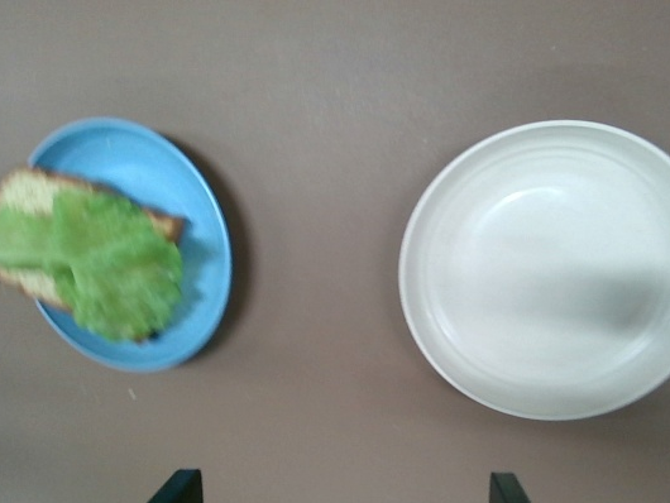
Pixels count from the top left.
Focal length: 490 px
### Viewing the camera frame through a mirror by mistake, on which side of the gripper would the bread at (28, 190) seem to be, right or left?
right

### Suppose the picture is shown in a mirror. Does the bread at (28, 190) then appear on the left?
no

